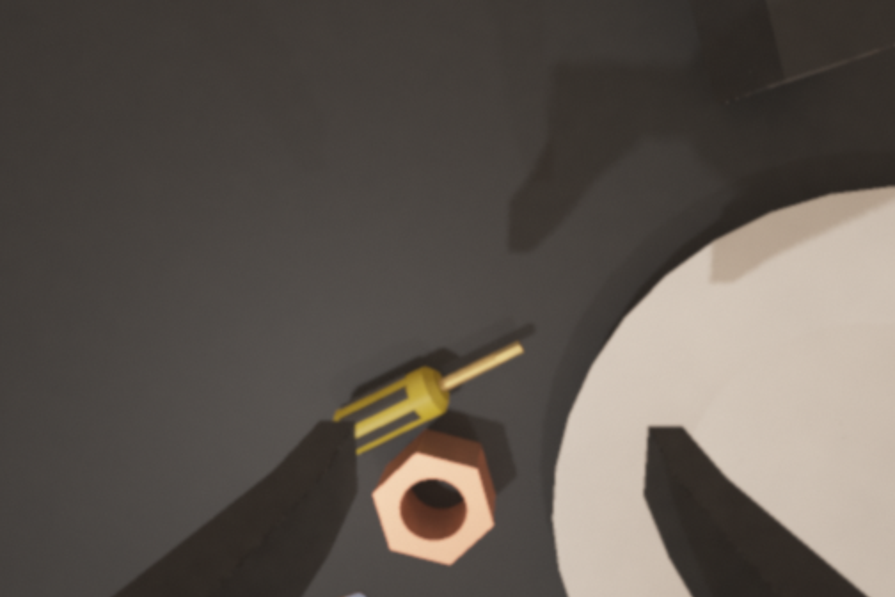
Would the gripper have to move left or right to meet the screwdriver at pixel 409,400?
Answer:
left
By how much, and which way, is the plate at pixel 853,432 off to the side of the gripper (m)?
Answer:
0.132 right
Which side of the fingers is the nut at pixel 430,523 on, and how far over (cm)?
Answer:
2.8 left
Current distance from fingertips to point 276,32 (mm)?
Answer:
166
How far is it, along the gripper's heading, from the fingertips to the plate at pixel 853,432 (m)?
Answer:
0.084
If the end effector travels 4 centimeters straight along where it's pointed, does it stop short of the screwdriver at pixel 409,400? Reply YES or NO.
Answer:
YES
